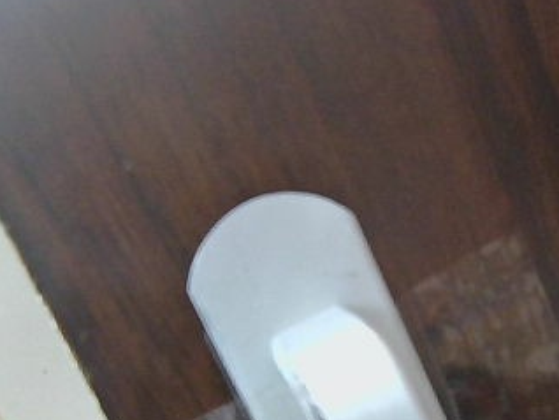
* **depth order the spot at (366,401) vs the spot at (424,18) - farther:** spot at (424,18)
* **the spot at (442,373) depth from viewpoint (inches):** 10
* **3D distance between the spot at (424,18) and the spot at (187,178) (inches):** 3
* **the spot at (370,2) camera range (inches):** 9
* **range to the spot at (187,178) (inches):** 9
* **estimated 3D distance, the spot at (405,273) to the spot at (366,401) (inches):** 5
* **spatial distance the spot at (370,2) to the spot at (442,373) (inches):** 4
